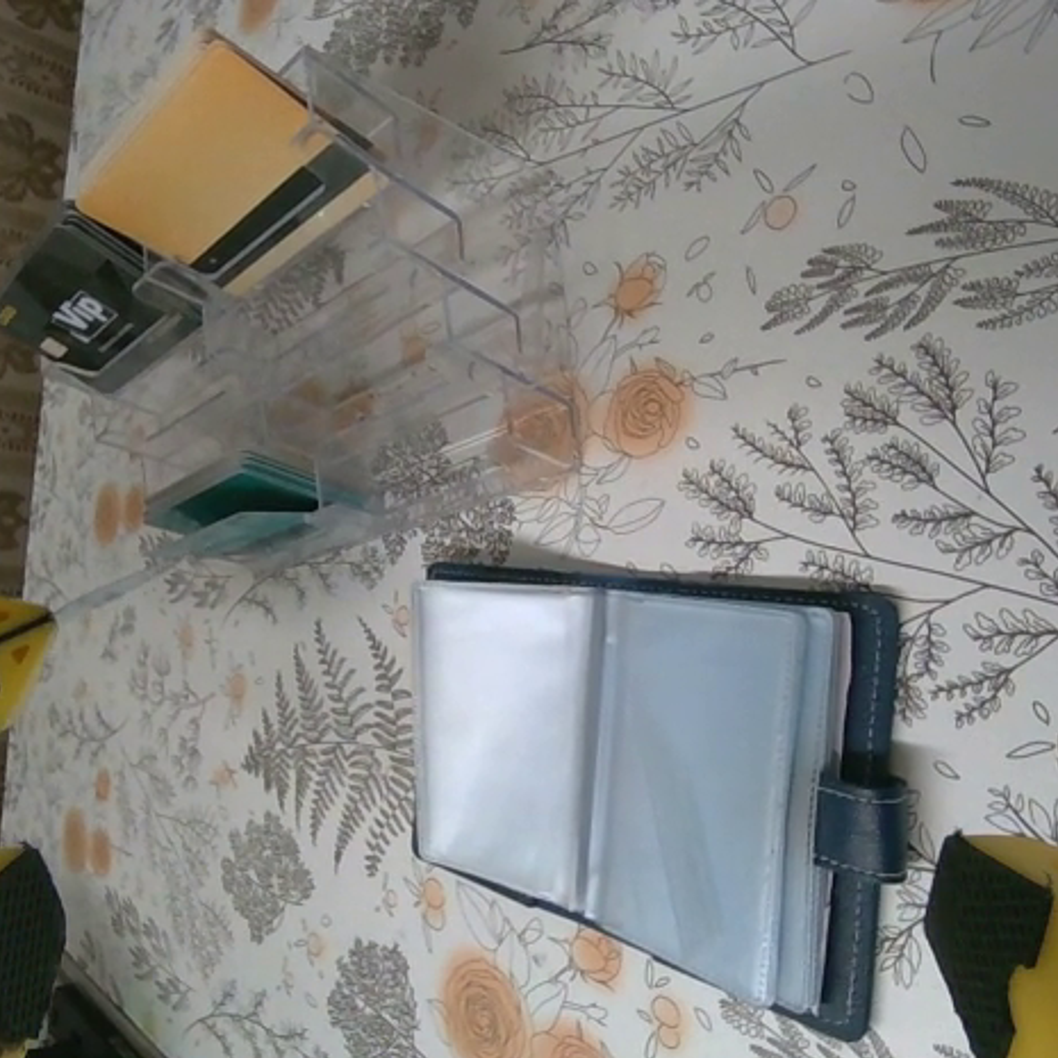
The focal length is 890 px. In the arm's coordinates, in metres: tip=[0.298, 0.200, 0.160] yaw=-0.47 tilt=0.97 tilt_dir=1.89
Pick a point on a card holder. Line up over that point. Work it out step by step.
Card holder: pixel (861, 813)
Going straight down, the gripper lands at: (972, 781)
Offset right in the picture ≈ -0.019 m
Offset up in the picture ≈ -0.006 m
Picture right, in the arm's axes = (cos(yaw), sin(yaw)) = (cos(-0.47), sin(-0.47)) = (0.892, -0.453)
Picture up, in the arm's axes = (-sin(yaw), cos(yaw)) = (0.453, 0.892)
Move = offset right × picture right + offset up × picture up = -0.019 × (0.892, -0.453) + (-0.006) × (0.453, 0.892) = (-0.020, 0.003) m
Goal = tip + move = (0.298, 0.200) + (-0.020, 0.003) = (0.278, 0.203) m
Length of the move = √((-0.020)² + 0.003²) = 0.02022 m
Already lined up (within 0.02 m)? 0.02022 ≥ 0.02, so no
